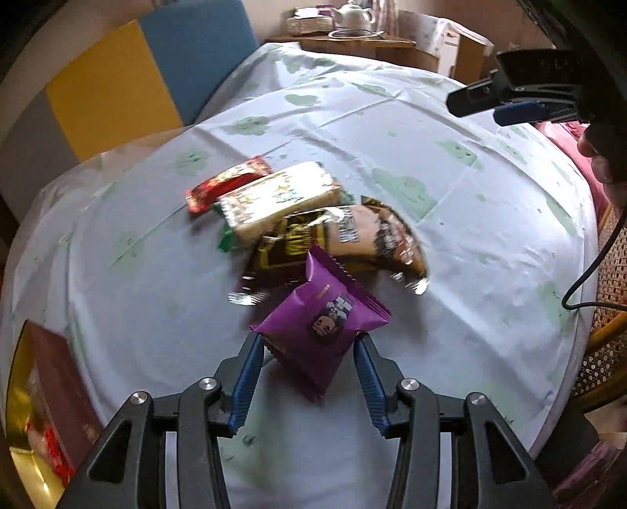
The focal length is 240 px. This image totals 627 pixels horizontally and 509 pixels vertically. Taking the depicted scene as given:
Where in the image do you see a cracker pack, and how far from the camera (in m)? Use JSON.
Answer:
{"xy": [274, 199], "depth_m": 0.174}

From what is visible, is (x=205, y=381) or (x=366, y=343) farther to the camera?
(x=366, y=343)

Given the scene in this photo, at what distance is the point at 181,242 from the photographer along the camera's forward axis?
0.18 meters

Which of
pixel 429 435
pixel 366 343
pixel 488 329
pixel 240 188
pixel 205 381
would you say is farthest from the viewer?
pixel 240 188

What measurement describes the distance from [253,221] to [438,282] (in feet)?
0.45

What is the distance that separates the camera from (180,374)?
132 millimetres

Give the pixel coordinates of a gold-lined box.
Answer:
[23, 391]

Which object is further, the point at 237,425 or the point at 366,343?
the point at 366,343

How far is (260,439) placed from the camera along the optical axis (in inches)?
4.39

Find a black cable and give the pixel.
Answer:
[588, 274]

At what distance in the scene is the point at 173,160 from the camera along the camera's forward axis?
0.823 feet

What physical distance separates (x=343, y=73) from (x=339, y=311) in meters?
0.47

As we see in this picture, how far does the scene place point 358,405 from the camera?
11.8cm

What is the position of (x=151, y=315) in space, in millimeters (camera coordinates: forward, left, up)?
(153, 119, -32)

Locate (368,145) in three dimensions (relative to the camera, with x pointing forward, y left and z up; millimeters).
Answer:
(230, -66, 140)

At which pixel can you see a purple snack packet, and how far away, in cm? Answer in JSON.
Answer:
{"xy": [321, 325], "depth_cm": 11.0}

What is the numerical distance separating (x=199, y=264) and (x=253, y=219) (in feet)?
0.18

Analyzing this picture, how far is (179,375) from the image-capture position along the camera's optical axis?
0.13 meters

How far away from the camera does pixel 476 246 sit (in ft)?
0.53

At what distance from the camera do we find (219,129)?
0.891 feet

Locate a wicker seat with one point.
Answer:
(603, 352)

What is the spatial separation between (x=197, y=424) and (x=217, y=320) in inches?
3.86

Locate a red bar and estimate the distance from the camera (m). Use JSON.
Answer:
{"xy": [231, 184], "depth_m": 0.196}
